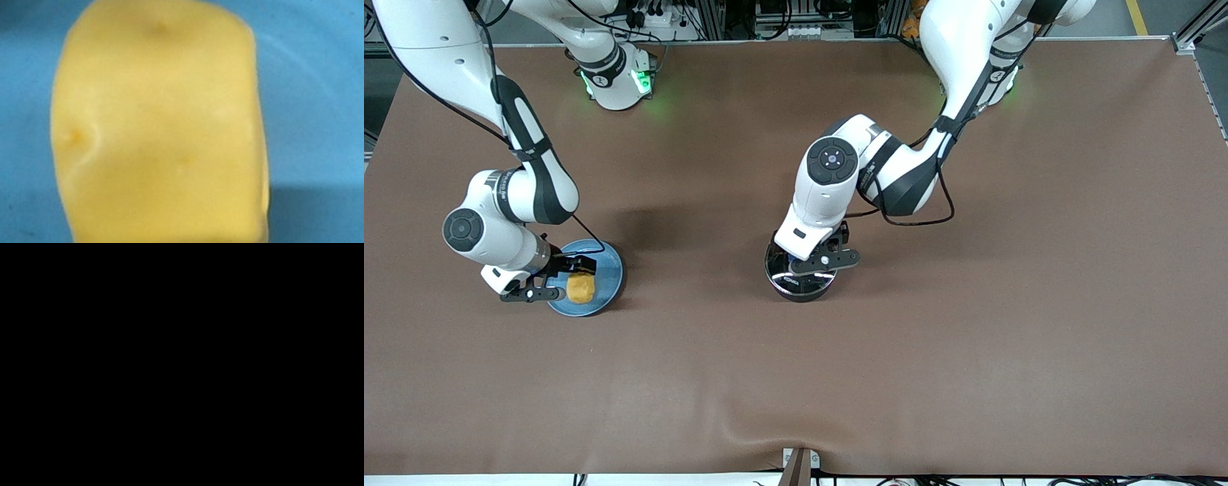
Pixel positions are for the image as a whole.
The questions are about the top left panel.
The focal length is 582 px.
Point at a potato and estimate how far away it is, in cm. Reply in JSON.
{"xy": [160, 156], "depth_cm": 13.8}
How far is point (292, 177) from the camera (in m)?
0.18
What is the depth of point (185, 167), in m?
0.14
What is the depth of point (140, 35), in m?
0.14
